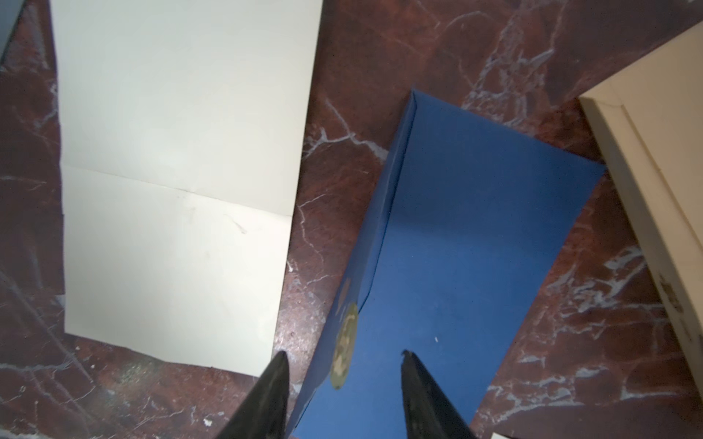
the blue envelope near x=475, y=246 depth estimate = 14 cm
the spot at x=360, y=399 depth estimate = 16 cm
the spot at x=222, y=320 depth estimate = 16 cm
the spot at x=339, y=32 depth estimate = 13 cm
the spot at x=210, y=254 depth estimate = 15 cm
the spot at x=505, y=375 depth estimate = 16 cm
